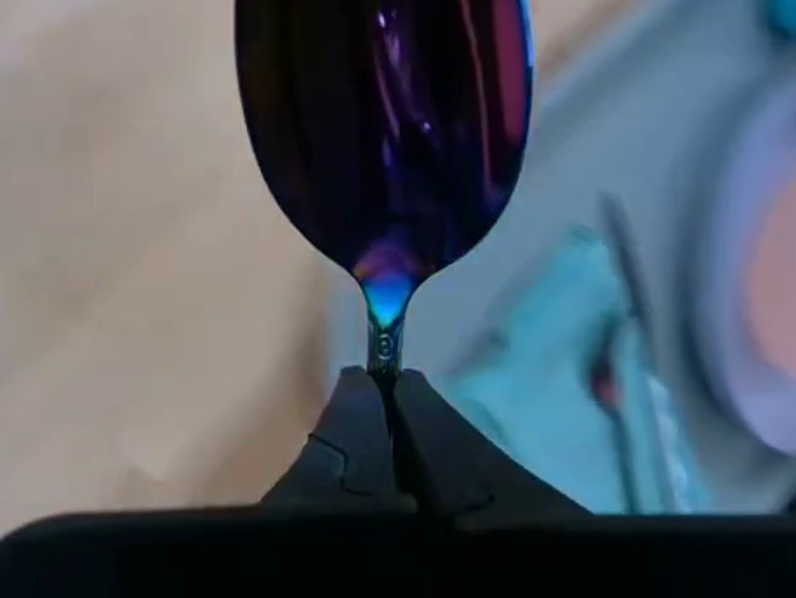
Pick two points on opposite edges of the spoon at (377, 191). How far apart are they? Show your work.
Actual size ~ 4.3 cm
Edge pixels: (271, 191), (511, 191)
Size in pixels = 511 - 271 = 240 px
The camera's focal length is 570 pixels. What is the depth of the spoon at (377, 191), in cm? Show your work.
Distance from the camera = focal length * actual size / size in pixels = 570 * 4.3 / 240 = 10.2 cm
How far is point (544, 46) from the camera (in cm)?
27.8
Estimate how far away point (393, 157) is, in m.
0.097
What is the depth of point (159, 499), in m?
0.218
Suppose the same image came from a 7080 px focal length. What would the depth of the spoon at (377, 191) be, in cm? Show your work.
Distance from the camera = focal length * actual size / size in pixels = 7080 * 4.3 / 240 = 126.8 cm
